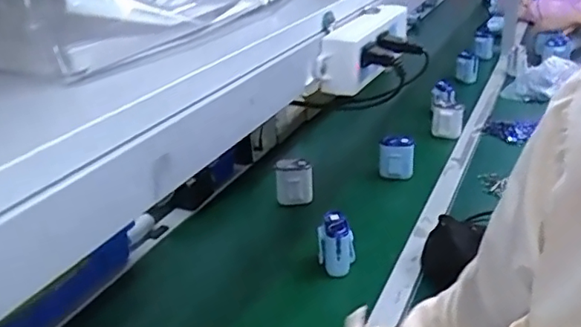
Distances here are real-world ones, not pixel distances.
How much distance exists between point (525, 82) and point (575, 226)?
4.786ft

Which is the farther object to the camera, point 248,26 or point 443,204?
point 443,204

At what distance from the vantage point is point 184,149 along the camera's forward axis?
326 mm

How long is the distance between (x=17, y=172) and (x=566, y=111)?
259 mm

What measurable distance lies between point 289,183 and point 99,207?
2.661 feet

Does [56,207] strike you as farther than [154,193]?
No

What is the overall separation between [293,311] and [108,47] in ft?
2.011

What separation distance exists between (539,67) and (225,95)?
5.137 ft

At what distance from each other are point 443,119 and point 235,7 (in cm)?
99.9

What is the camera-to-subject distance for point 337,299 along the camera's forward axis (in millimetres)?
899

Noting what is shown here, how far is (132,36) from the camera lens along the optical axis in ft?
1.113

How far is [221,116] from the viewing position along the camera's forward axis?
0.356 metres

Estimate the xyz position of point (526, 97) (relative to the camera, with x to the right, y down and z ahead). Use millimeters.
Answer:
(640, -178, 1532)

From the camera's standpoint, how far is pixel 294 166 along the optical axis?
1078 millimetres

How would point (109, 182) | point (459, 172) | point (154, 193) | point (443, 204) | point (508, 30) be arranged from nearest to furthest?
1. point (109, 182)
2. point (154, 193)
3. point (443, 204)
4. point (459, 172)
5. point (508, 30)

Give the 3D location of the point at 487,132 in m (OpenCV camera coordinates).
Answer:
(0.472, -0.074, 1.350)

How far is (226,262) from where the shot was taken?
45.04 inches

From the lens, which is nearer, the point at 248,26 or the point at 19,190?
the point at 19,190

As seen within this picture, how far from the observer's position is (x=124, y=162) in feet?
0.918

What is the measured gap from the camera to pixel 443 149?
137.3 cm

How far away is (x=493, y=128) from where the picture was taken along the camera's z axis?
1381mm

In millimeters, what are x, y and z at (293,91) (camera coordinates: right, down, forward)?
(2, -57, 446)

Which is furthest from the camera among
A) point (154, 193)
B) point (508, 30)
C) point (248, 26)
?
point (508, 30)
